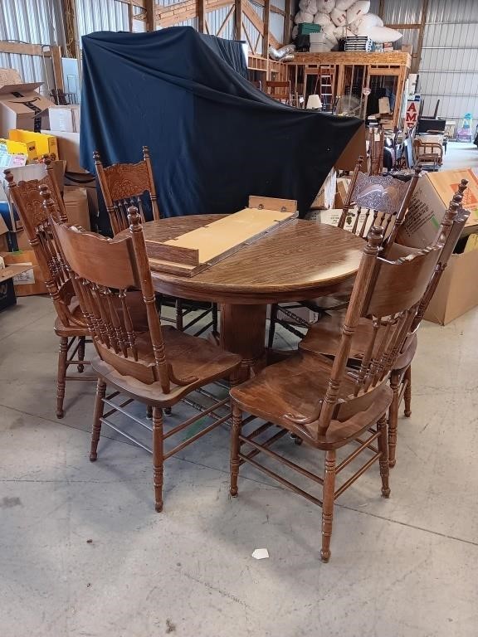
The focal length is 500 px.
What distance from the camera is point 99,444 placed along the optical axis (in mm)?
2186

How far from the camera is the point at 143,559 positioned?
164cm

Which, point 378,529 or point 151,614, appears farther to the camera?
point 378,529

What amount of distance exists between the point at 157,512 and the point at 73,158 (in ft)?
11.7

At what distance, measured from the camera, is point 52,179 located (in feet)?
8.16

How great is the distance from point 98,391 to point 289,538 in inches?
35.8

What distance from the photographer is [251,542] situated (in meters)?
1.72

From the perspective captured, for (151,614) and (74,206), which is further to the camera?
(74,206)

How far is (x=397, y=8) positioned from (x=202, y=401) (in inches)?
615

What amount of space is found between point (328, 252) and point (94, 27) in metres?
5.23

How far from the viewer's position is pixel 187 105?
3.16 metres

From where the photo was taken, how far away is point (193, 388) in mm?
1747

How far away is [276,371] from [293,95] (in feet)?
35.6

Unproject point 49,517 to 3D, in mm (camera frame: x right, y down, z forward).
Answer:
(-685, 717, 1799)

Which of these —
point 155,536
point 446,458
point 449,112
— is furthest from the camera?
point 449,112

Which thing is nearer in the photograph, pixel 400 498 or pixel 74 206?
pixel 400 498

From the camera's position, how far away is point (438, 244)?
4.72 feet

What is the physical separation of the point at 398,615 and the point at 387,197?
6.09 ft

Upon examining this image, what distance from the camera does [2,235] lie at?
151 inches

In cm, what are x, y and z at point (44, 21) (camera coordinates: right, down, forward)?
(-200, -305, 512)

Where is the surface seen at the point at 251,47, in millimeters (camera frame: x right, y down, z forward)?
(252, -5667, 10422)

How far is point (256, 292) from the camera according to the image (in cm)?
171

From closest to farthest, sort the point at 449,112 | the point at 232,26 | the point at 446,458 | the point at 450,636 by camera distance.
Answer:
the point at 450,636 → the point at 446,458 → the point at 232,26 → the point at 449,112
